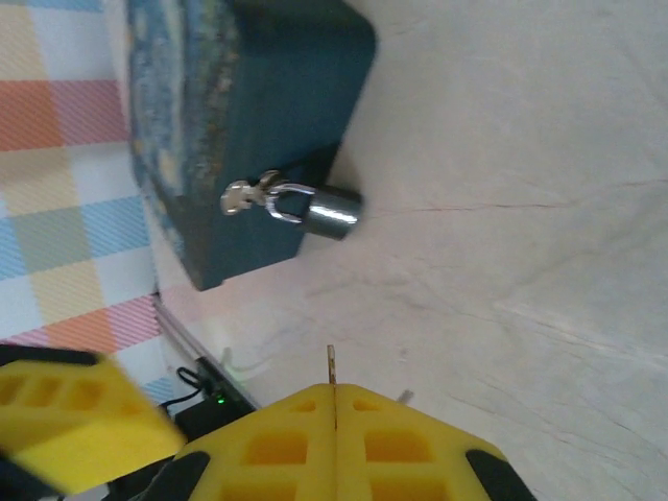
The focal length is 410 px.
**For this image, determine the depth of the blue tin at pixel (x=197, y=94). Give it in cm. Roughly is fine. Answer in a sentence.**
The z-distance from the camera to the blue tin at pixel (x=197, y=94) is 19 cm.

**I'd like to know the distance between point (x=255, y=340) and the blue tin at pixel (x=197, y=94). Give it in cm. Roughly is fine. Answer in a sentence.**
The estimated distance from the blue tin at pixel (x=197, y=94) to point (x=255, y=340) is 27 cm.

**Which of these is closer to the viewer: point (x=242, y=297) or point (x=477, y=144)? Answer in a sentence.**
Of point (x=242, y=297) and point (x=477, y=144), the shallower in depth is point (x=477, y=144).

